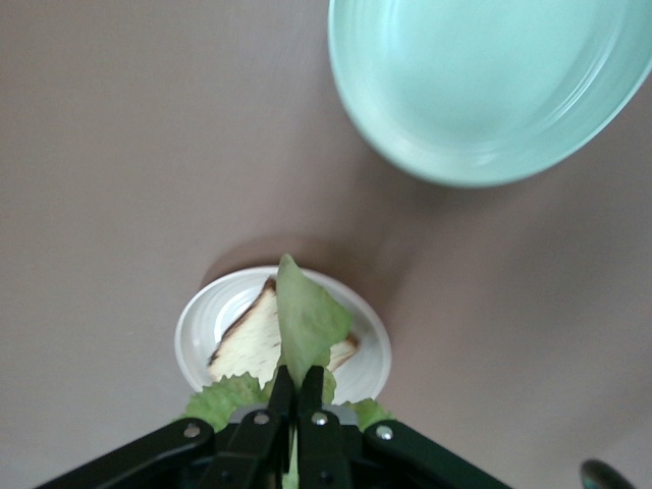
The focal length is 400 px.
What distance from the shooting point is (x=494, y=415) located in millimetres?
422

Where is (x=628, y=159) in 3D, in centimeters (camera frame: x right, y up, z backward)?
(22.1, 6.4, -28.8)

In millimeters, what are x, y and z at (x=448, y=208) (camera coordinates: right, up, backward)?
(96, 30, -315)

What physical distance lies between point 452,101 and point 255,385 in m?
0.223

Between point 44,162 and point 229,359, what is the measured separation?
0.770ft

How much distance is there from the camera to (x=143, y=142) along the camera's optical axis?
307mm

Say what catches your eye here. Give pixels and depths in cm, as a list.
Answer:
- toast (245,352): 38.0 cm
- leaf (306,316): 16.5 cm
- plate (203,332): 37.6 cm

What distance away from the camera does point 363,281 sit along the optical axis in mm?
353

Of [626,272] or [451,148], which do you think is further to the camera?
[626,272]

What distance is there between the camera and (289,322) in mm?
161

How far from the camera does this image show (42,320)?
1.319 feet

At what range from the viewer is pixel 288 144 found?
0.300 metres

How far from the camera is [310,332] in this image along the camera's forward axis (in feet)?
0.534

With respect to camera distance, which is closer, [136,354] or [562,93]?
[562,93]

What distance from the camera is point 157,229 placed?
0.344 meters

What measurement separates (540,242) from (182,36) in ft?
1.035

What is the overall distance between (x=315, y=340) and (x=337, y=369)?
24.2 centimetres
